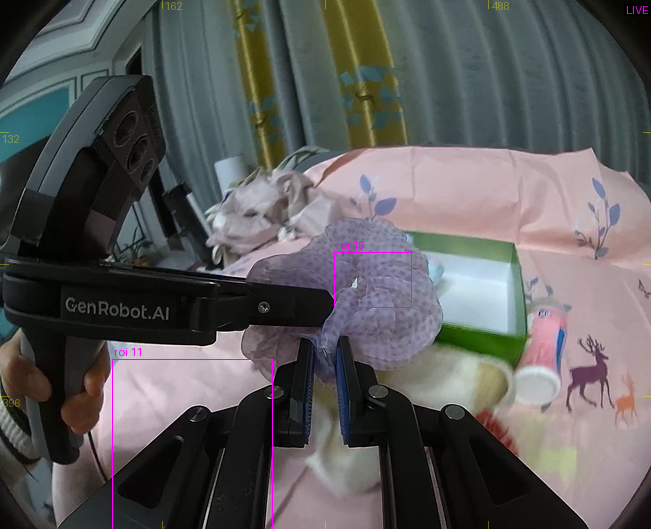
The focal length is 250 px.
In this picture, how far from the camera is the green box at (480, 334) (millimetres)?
180
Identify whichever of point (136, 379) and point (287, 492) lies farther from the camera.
point (136, 379)
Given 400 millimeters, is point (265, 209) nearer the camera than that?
no
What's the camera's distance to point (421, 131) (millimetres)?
806
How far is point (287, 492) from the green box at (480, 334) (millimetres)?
211
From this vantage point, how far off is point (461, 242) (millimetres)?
336
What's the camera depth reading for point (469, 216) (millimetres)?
468
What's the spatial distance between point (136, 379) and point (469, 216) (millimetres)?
690
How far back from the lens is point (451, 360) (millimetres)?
163
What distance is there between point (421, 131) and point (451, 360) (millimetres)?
950
